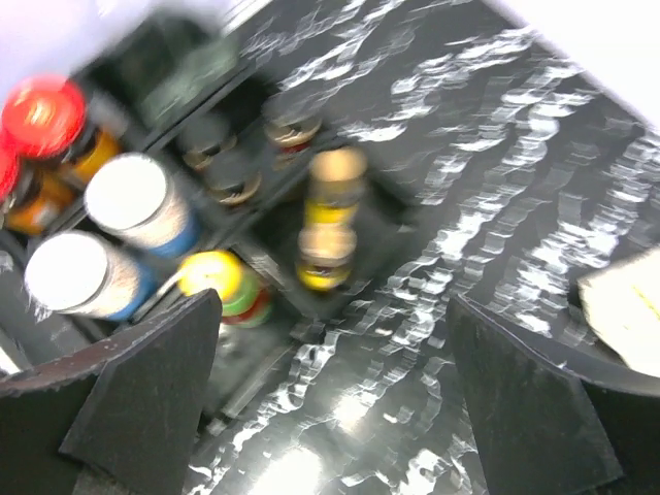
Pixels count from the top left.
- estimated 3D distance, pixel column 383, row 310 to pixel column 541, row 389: 15 in
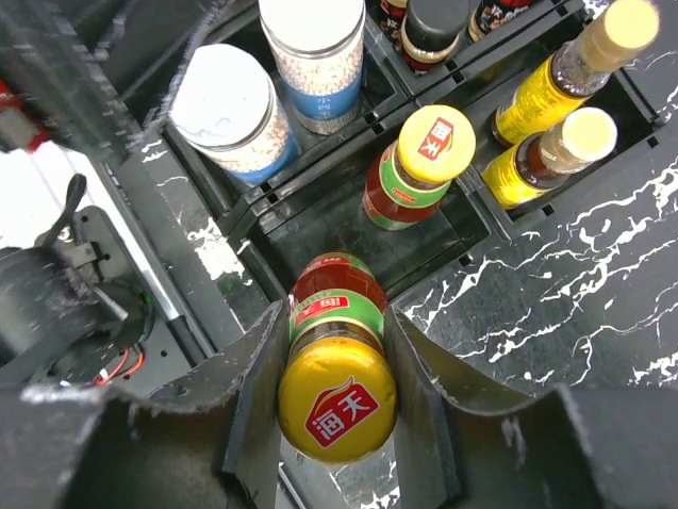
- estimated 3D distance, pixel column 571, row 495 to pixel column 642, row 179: 17 in
